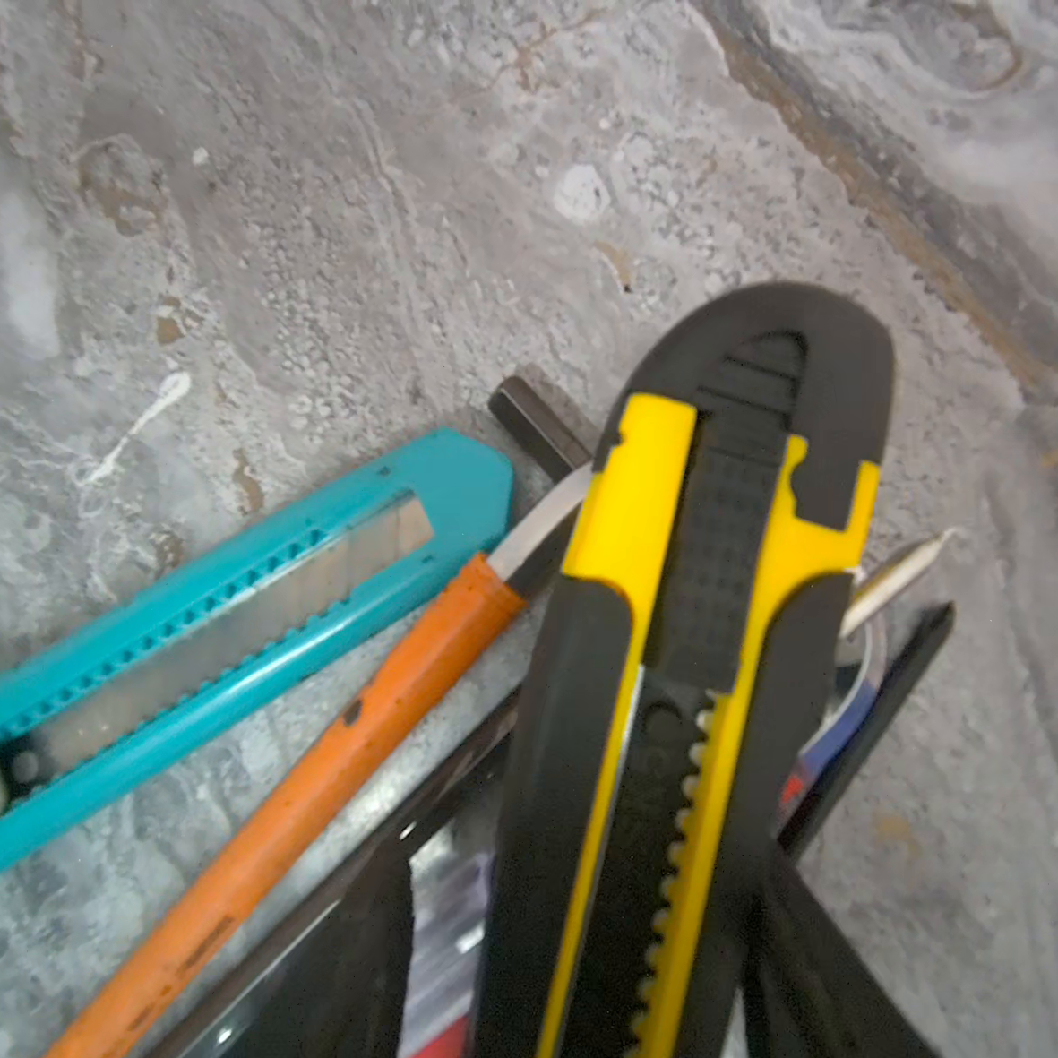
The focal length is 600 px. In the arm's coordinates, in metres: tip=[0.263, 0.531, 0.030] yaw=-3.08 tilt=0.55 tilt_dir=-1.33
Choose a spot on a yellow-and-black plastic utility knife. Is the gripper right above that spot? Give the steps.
Yellow-and-black plastic utility knife: at (712, 520)
Where the gripper would land: (554, 870)
Gap right in the image ≈ 0.022 m
Gap up in the image ≈ 0.050 m
Image right, in the arm's axes = (cos(yaw), sin(yaw)) = (cos(-3.08), sin(-3.08)) = (-0.998, -0.062)
Image up, in the arm's axes = (-sin(yaw), cos(yaw)) = (0.062, -0.998)
Move = gap right * image right + gap up * image up = 0.022 * (-0.998, -0.062) + 0.050 * (0.062, -0.998) = (-0.019, -0.051) m
Target = tip + move = (0.263, 0.531) + (-0.019, -0.051) = (0.244, 0.480) m
Length of the move = sqrt((-0.019)^2 + (-0.051)^2) = 0.054 m
Lined up (within 0.02 m)? 0.054 >= 0.02, so no
